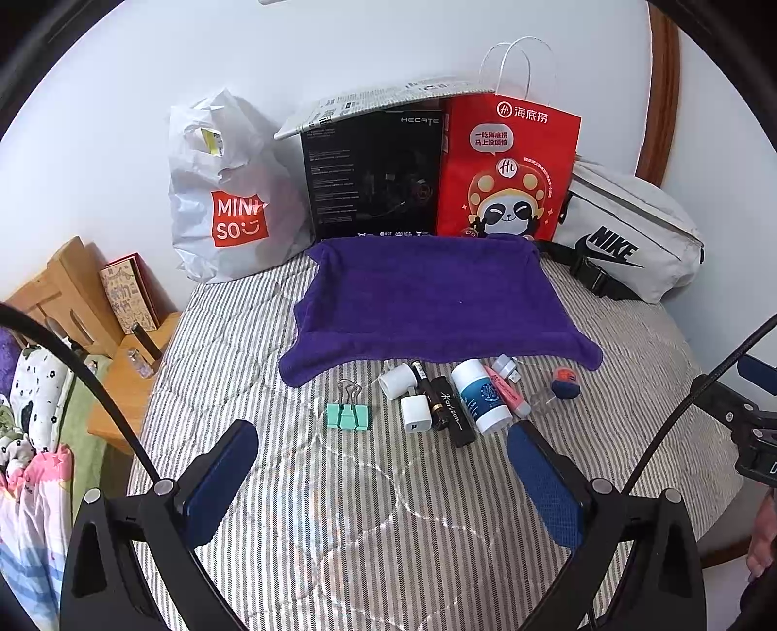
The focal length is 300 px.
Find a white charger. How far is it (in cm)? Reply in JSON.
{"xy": [416, 413], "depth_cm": 27.4}
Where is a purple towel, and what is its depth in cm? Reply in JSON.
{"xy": [428, 296], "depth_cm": 40.8}
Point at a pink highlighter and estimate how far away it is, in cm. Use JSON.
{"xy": [508, 393], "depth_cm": 29.8}
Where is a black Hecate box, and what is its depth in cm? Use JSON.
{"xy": [374, 180], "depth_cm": 41.5}
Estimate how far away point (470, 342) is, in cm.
32.1
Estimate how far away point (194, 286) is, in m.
0.643
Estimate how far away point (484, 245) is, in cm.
44.8
